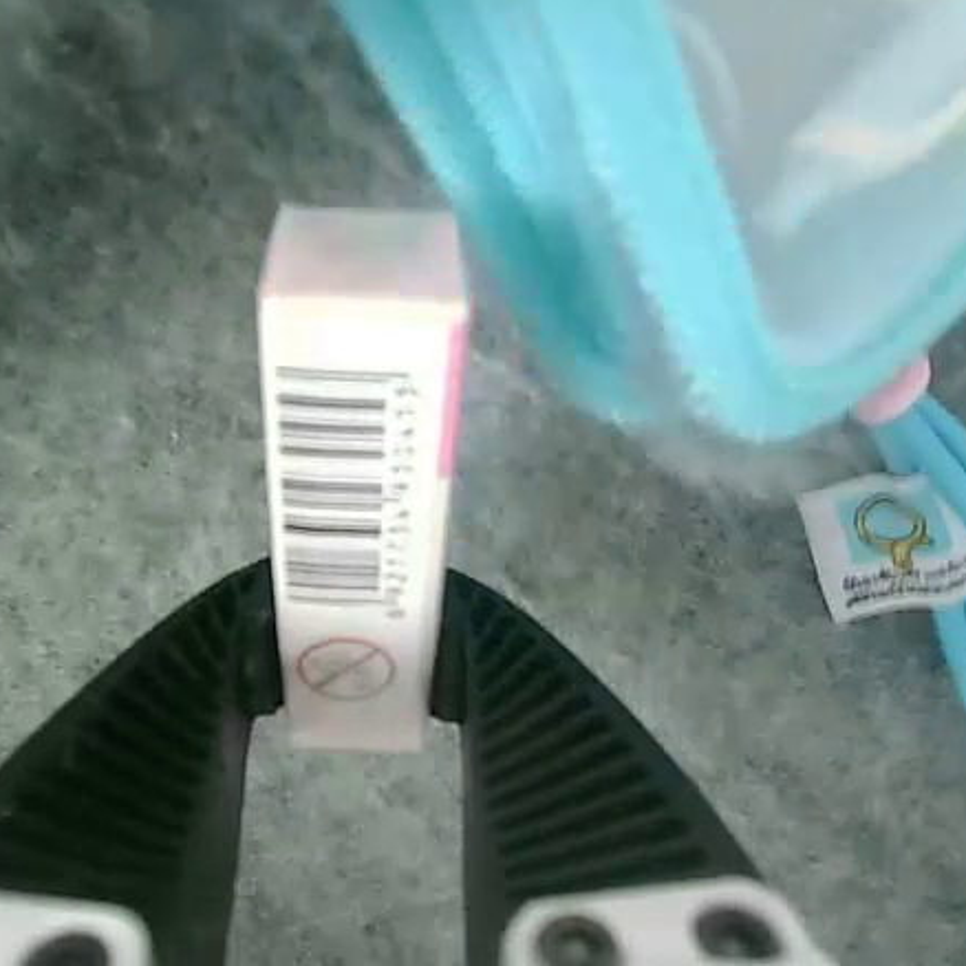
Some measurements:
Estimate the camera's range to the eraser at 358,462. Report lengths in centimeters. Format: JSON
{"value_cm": 10.2}
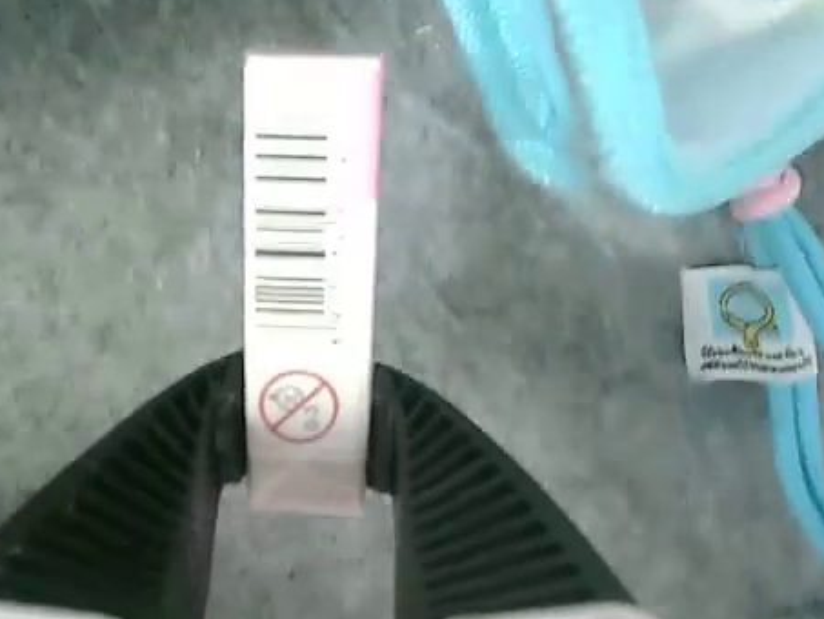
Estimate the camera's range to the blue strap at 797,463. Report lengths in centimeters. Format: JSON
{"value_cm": 21.9}
